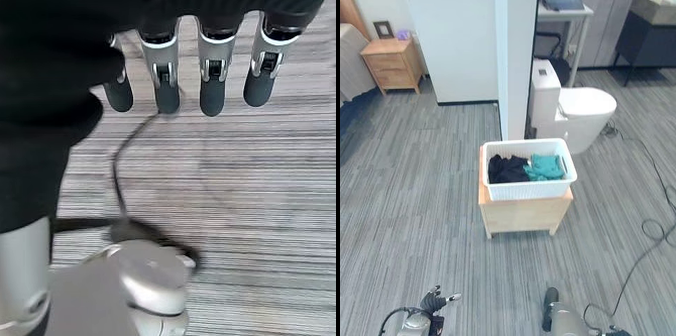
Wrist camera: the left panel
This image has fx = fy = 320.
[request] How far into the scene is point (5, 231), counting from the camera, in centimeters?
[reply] 5.8
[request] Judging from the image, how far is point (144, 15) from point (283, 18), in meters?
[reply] 0.061
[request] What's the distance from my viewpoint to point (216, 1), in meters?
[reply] 0.077
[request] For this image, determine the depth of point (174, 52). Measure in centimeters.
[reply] 15.4
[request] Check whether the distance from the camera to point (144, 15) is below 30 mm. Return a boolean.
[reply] false
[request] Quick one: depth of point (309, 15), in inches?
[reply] 3.9
